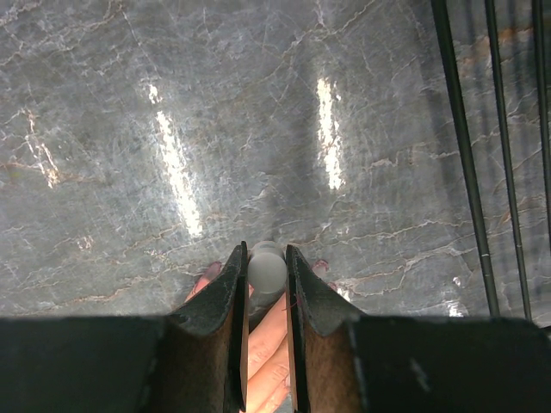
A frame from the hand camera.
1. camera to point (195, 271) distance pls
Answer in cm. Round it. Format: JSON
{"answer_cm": 20}
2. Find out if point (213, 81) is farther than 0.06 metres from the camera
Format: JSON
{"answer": true}
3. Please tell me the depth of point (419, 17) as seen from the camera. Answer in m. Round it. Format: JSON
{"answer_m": 0.14}
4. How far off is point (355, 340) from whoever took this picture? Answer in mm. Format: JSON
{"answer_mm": 36}
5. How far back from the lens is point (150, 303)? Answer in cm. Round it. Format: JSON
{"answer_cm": 21}
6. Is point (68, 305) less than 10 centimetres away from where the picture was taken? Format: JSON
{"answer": false}
